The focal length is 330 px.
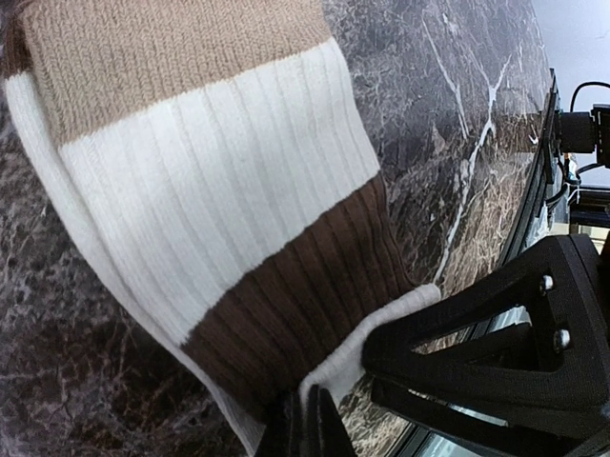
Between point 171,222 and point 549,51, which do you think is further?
point 549,51

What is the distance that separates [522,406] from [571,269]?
1.78 inches

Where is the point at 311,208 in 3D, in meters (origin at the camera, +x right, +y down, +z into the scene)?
(0.004, -0.006, 0.094)

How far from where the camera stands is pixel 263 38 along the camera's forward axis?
7.7cm

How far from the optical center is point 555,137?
1.132ft

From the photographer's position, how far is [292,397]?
0.081 meters

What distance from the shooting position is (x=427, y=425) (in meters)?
0.099

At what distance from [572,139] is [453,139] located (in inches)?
14.59

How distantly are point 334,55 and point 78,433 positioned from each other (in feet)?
0.424

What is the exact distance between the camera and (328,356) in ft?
0.334

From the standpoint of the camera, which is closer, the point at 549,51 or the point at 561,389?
the point at 561,389

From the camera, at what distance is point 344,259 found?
10.4 cm

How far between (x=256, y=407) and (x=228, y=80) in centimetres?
9.0

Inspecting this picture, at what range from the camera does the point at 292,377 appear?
9.3cm

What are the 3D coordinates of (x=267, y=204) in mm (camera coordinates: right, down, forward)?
(-8, -7, 84)

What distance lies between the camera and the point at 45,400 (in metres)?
0.053

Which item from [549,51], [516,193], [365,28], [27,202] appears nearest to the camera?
[27,202]

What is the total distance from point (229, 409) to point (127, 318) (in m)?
0.040

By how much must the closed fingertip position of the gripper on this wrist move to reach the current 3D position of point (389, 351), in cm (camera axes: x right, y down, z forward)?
(2.8, -1.2, 0.8)

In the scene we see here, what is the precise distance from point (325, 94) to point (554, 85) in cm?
62.8

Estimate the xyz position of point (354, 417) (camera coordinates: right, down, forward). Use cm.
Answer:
(2.4, 8.0, 12.3)

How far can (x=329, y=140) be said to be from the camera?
9.6cm

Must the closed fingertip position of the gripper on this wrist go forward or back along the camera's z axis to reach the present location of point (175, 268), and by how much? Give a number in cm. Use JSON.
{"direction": "back", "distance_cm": 2.1}

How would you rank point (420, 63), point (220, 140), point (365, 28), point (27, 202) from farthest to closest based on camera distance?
point (420, 63), point (365, 28), point (220, 140), point (27, 202)

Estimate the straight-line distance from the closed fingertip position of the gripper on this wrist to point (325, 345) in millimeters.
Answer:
19

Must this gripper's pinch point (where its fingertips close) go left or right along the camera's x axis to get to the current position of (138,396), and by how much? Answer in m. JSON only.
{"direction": "left", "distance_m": 0.042}
